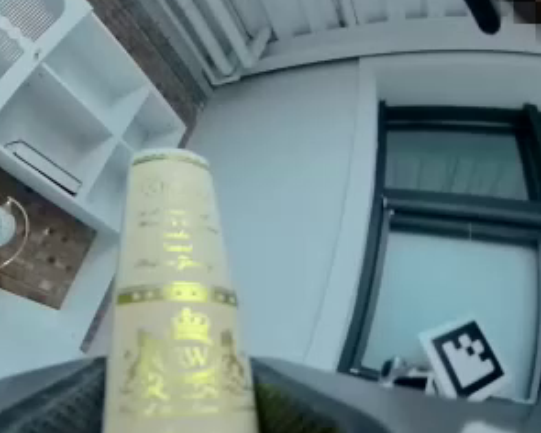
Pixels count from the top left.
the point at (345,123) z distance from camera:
1.49 m
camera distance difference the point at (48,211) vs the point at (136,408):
0.88 m
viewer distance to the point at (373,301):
1.27 m
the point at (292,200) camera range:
1.34 m
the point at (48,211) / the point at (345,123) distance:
1.54 m
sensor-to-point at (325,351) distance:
0.95 m
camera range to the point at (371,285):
1.30 m
